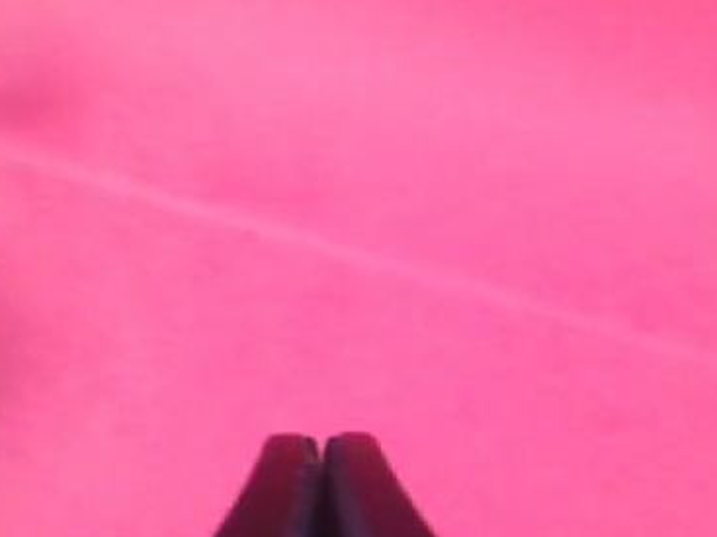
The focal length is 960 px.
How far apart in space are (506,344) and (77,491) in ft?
0.25

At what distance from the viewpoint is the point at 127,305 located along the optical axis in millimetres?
151

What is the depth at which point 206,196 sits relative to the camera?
152 mm

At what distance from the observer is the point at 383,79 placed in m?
0.16

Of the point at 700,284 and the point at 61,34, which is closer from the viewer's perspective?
the point at 61,34

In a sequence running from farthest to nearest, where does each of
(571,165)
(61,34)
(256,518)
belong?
(571,165)
(61,34)
(256,518)

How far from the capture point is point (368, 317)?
0.16m

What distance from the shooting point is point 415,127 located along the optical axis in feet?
0.53

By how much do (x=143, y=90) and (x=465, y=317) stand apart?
0.216 feet

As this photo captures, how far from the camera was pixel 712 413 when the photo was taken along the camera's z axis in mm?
182

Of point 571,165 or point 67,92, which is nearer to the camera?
point 67,92

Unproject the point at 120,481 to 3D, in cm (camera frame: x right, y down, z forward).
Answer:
(-3.8, 3.4, 15.4)

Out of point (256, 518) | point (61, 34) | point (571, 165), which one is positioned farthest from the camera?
point (571, 165)

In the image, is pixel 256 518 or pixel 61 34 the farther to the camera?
pixel 61 34

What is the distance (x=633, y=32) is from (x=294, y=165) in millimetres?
64

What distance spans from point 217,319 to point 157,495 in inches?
1.18

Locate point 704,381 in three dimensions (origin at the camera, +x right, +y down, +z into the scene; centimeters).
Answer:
(6.3, 2.1, 18.1)

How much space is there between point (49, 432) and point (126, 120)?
0.165 ft

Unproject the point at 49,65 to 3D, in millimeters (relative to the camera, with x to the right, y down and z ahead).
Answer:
(-47, -31, 143)

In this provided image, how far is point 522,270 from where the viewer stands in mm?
168

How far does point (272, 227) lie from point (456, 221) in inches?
1.25

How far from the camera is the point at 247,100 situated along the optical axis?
0.499 feet

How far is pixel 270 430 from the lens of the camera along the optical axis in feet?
0.52
